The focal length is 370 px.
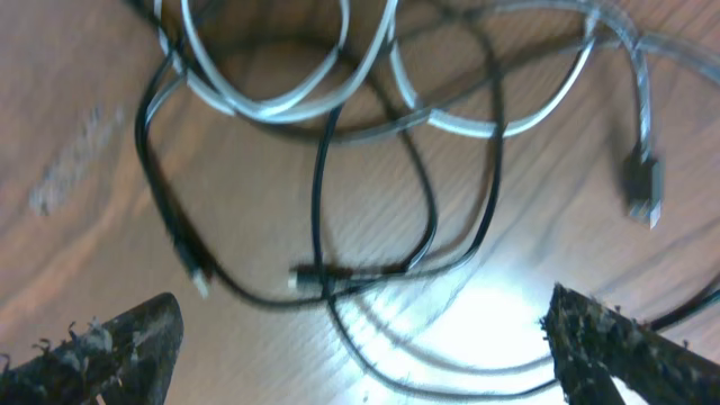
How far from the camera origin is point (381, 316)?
216 mm

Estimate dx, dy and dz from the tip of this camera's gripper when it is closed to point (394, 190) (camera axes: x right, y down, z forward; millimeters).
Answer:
(21, -41, 110)

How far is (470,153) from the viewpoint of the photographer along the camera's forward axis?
0.653 ft

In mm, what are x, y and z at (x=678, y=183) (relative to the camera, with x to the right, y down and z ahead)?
(172, -9, 192)

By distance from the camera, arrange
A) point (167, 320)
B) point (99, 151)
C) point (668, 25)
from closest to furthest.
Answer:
point (167, 320) < point (668, 25) < point (99, 151)

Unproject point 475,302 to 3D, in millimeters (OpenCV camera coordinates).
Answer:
(69, 58, 210)

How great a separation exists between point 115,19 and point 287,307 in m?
0.188

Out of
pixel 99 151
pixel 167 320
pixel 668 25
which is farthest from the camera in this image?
pixel 99 151

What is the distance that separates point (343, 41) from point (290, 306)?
153 millimetres

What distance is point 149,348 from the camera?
8.0cm

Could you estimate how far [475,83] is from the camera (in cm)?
19.3

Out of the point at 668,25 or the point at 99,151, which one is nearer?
the point at 668,25

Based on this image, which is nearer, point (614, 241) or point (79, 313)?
point (614, 241)

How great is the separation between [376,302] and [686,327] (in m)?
0.176

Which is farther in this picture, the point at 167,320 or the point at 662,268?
the point at 662,268

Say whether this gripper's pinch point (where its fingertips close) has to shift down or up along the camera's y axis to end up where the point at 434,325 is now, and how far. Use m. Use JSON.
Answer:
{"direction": "down", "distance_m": 0.038}

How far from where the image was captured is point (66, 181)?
214mm

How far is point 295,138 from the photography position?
20.2 centimetres

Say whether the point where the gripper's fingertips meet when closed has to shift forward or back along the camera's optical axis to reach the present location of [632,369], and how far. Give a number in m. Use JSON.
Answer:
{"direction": "back", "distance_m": 0.027}

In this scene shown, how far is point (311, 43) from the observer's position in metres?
0.193

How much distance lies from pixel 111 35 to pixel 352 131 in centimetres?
14.3

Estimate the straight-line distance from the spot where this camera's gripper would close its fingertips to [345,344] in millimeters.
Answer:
136

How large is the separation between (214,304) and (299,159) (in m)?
0.103

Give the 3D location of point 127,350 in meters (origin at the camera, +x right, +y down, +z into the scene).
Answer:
(-0.046, 0.030, 0.073)

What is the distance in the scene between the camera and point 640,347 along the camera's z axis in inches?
2.71

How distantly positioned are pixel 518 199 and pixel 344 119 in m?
0.105

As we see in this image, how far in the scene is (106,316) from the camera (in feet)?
0.742
